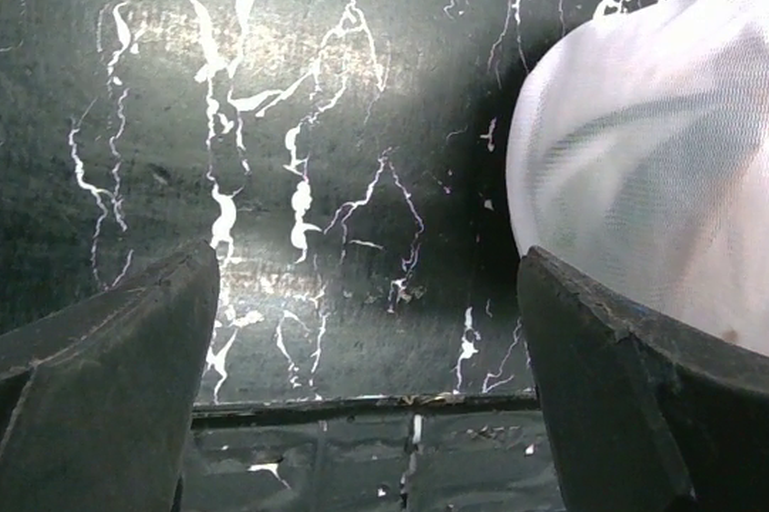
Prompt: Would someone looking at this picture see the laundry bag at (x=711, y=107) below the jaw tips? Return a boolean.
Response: False.

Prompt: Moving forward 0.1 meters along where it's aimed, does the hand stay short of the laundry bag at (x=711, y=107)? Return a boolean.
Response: false

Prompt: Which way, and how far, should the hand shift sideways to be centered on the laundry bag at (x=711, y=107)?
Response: Compared with the fingertips, the laundry bag at (x=711, y=107) sits off to the side by 11.5 centimeters right.

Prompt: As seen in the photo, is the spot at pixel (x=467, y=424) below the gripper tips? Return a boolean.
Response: True.

